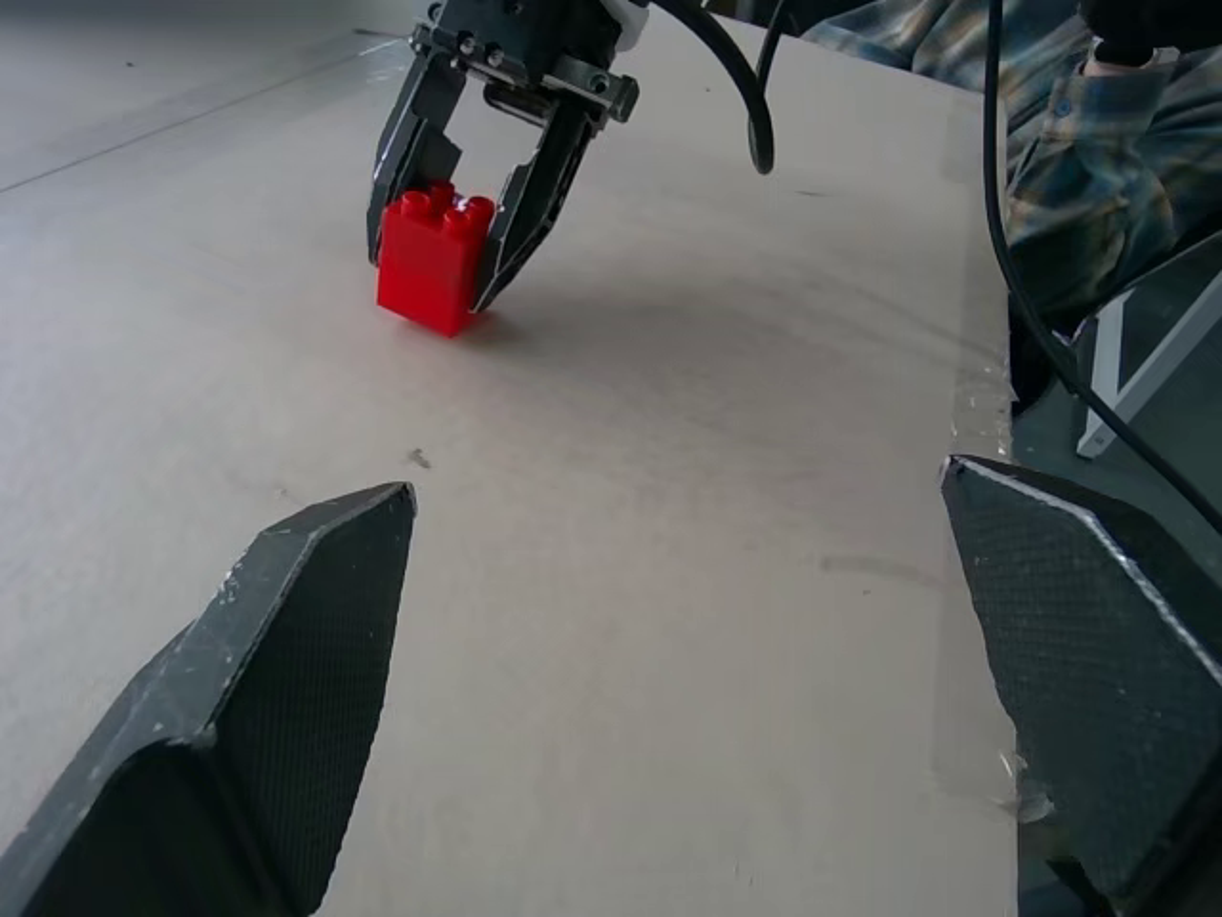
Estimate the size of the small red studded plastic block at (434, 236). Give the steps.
Physical span ~ 4.6 cm
Opposite edges: (418, 321), (445, 182)
Span in pixels = sqrt((445 - 418)**2 + (321 - 182)**2) = 142 px
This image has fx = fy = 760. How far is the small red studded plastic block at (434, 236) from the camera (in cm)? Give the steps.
Distance from the camera = focal length * physical span / span in pixels = 760 * 4.6 / 142 = 24.6 cm
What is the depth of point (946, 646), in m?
0.20
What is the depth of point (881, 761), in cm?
16.9
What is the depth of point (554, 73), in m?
0.23
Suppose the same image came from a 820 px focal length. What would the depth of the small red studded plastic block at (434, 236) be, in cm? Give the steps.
Distance from the camera = focal length * physical span / span in pixels = 820 * 4.6 / 142 = 26.6 cm
